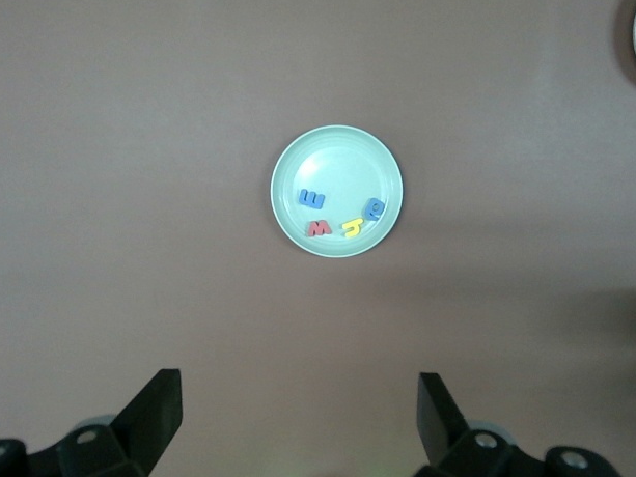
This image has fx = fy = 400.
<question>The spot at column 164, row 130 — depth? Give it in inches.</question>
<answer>~24.5 in</answer>
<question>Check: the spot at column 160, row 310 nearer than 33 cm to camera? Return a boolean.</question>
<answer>false</answer>
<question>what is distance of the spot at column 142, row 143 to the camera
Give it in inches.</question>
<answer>~24.6 in</answer>
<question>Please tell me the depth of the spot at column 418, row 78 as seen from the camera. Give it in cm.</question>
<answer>~60.1 cm</answer>
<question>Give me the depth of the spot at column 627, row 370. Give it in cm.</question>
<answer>~67.2 cm</answer>
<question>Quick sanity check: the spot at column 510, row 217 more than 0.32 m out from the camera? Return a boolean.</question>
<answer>true</answer>
